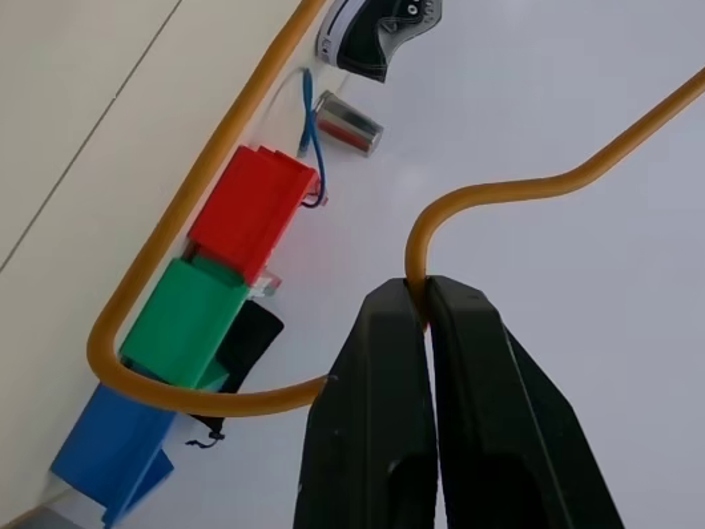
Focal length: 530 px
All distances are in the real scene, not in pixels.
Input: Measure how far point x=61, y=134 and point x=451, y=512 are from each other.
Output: 25.5 cm
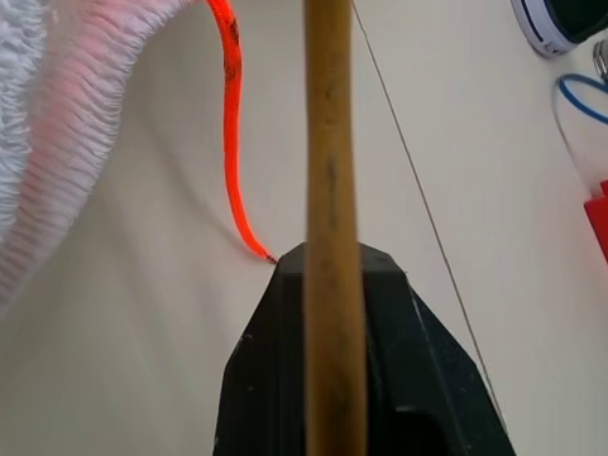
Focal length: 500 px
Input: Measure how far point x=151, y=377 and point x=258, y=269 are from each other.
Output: 5.6 cm
